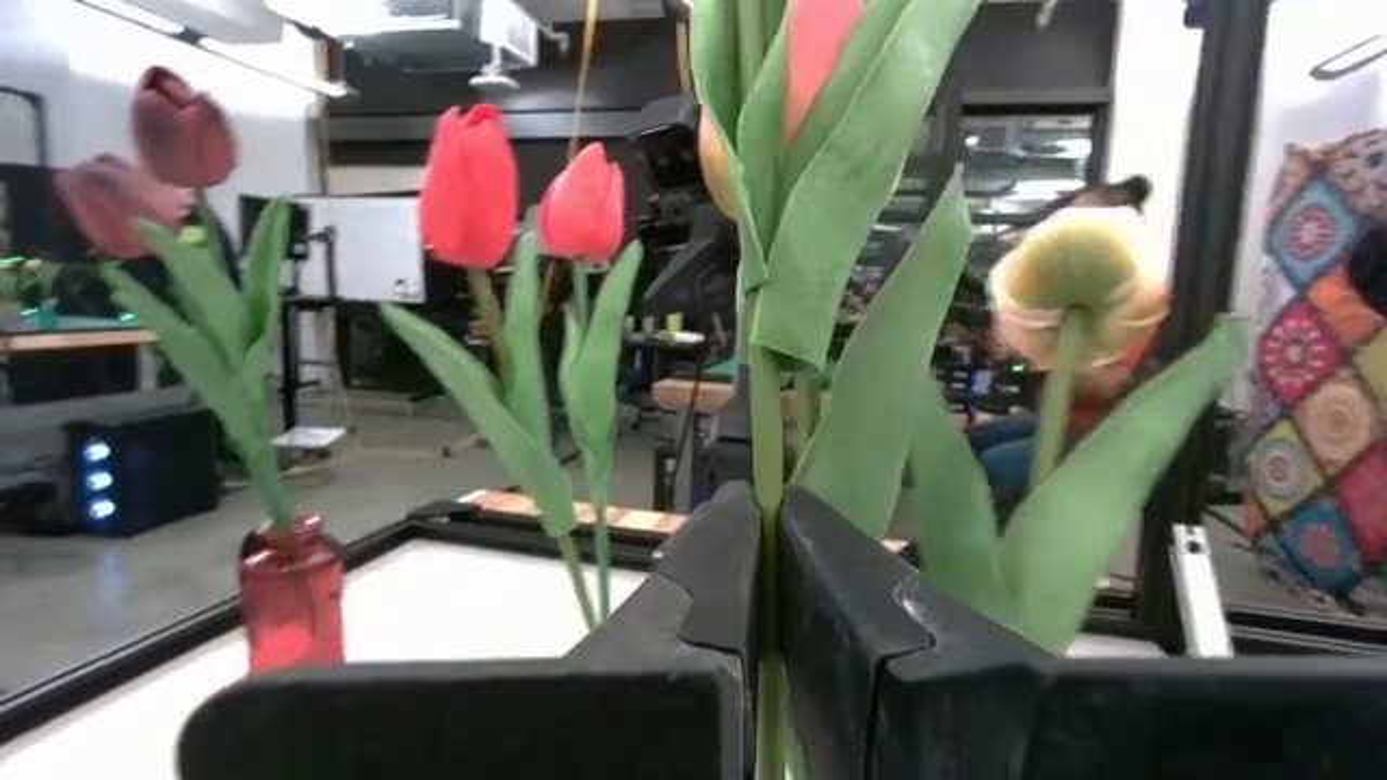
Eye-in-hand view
I'd like to know the width of the pink tulip @ (586, 196). Answer in a sentence.

The pink tulip @ (586, 196) is roughly 3.6 centimetres across.

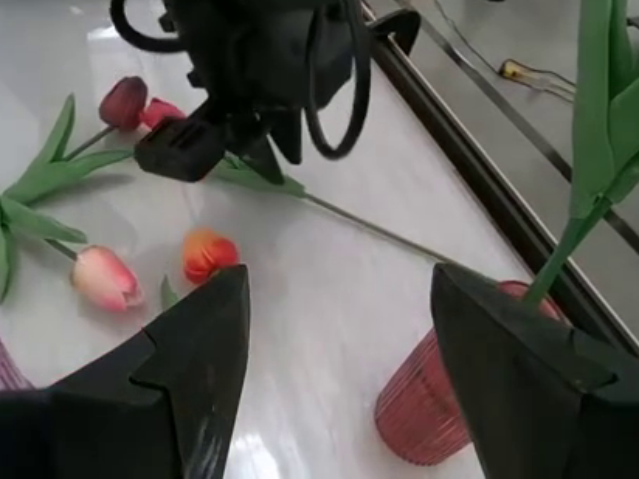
I'd like to know the width of the red tulip @ (121, 107). Answer in a sentence.

The red tulip @ (121, 107) is roughly 3.0 centimetres across.

